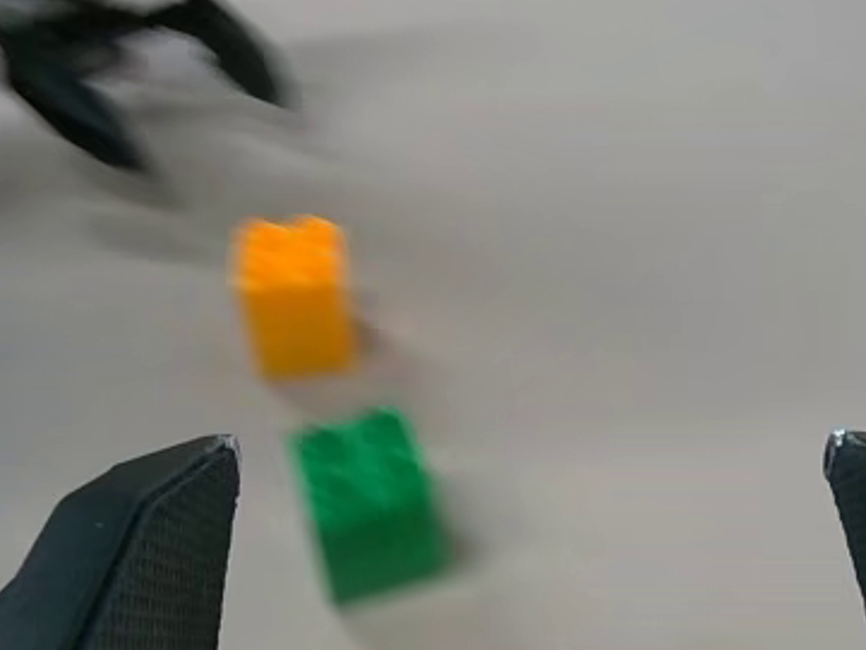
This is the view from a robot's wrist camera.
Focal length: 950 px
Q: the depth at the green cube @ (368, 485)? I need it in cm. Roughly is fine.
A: 23 cm.
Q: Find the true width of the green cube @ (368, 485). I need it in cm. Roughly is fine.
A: 3 cm.
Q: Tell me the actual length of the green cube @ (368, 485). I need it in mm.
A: 44 mm.
